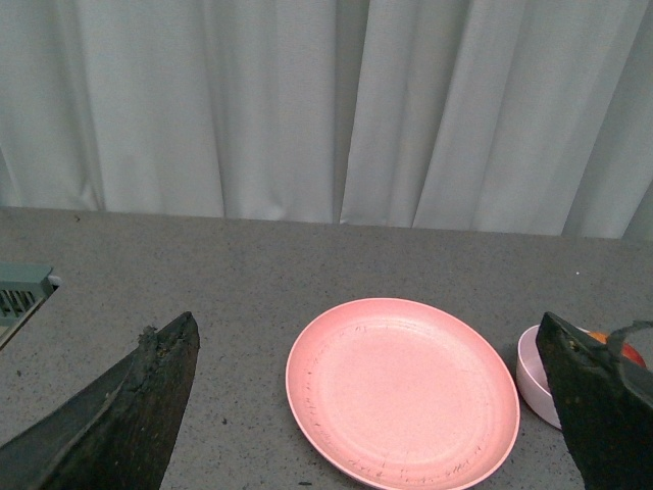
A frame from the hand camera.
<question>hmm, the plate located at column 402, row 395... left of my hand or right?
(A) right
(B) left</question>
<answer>A</answer>
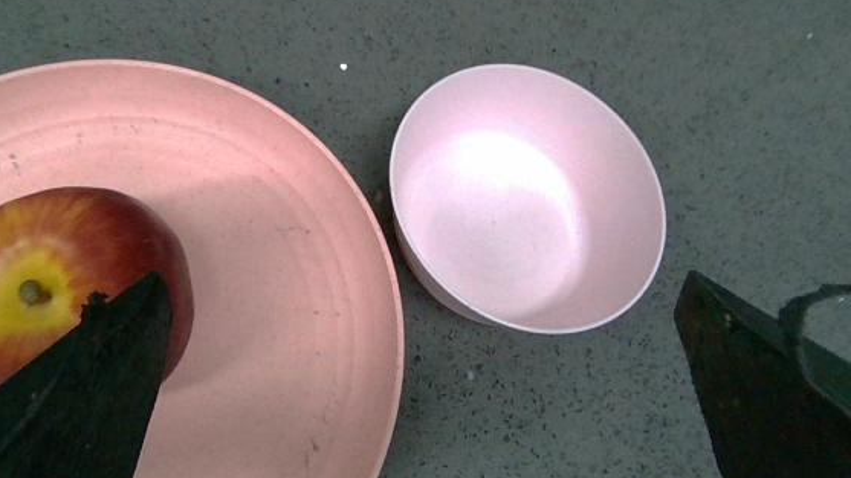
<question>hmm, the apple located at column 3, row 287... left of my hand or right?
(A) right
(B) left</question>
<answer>B</answer>
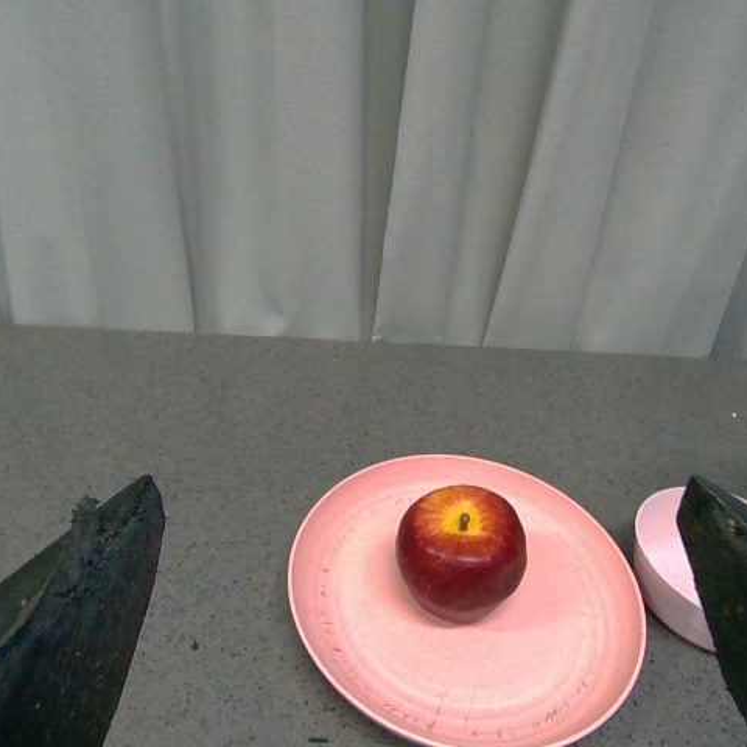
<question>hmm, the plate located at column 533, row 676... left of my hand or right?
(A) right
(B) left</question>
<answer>A</answer>
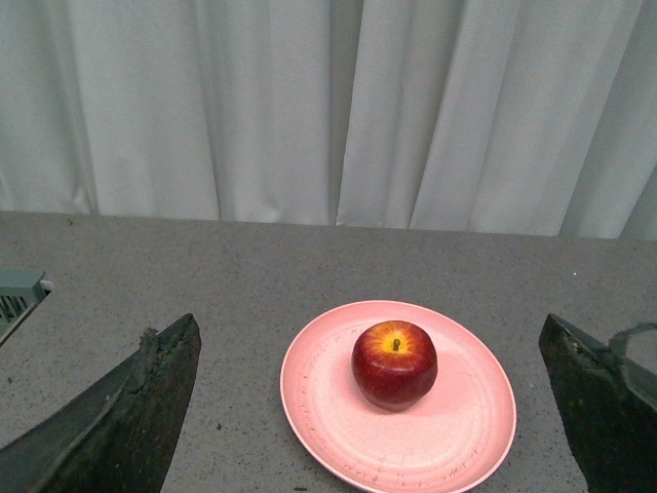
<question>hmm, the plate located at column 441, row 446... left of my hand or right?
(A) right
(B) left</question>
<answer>A</answer>
